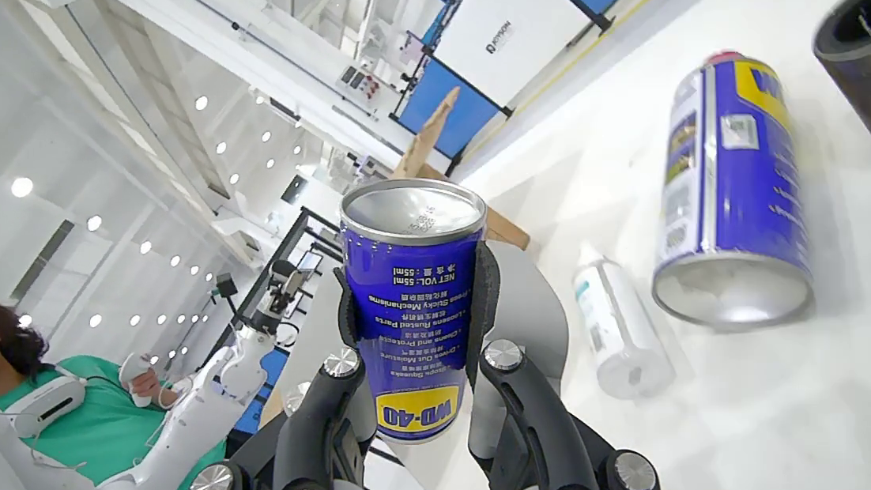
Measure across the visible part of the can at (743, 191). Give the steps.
True span ≈ 6.1 cm
Edge pixels: (664, 183), (799, 198)
Apparent span = √((799 − 664)² + (198 − 183)²) = 136 px
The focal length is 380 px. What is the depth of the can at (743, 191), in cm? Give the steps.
Depth = focal length × true span ÷ apparent span = 380 × 6.1 ÷ 136 = 17.0 cm
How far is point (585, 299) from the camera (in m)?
0.254
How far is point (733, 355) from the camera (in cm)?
18.8
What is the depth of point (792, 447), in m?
0.146
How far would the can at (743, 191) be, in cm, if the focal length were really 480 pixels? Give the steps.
Depth = focal length × true span ÷ apparent span = 480 × 6.1 ÷ 136 = 21.5 cm
